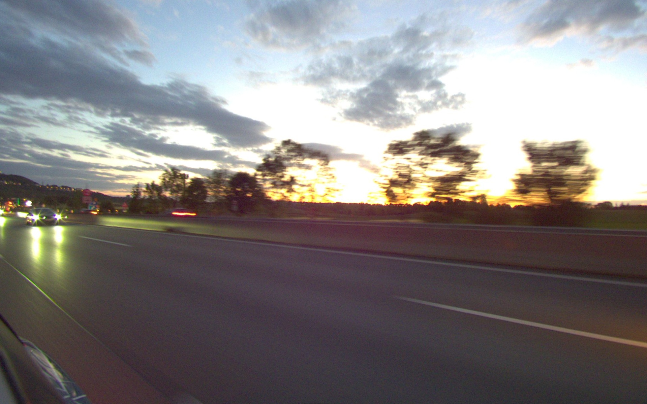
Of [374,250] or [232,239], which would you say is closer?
[374,250]

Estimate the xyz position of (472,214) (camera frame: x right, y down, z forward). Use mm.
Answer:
(14030, 1239, 30687)

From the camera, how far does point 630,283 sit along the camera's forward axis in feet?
19.9

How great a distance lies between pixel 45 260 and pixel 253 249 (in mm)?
5833

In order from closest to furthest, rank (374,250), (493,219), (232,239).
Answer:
1. (374,250)
2. (232,239)
3. (493,219)

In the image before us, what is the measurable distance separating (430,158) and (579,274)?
2820cm

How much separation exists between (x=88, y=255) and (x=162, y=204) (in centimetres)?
6471

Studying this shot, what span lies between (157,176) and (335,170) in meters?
42.2

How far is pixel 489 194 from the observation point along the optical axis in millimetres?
29956

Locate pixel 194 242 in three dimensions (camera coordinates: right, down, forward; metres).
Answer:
(-5.18, 1.69, 14.01)

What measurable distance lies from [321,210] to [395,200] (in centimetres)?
1040

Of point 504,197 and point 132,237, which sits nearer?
point 132,237

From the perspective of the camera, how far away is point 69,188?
35643mm

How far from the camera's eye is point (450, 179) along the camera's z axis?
31.2 metres

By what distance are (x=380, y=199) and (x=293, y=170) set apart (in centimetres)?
1148

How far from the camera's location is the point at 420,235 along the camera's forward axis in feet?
32.0

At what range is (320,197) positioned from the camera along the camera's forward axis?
41.0m

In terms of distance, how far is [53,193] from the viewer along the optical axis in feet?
114

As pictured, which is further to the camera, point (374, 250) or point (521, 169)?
point (521, 169)

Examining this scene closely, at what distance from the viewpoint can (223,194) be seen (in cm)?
5604

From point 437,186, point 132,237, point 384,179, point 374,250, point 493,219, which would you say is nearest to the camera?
point 374,250

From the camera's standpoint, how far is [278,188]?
51.7m

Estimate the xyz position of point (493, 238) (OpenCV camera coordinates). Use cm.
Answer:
(441, 92, 847)
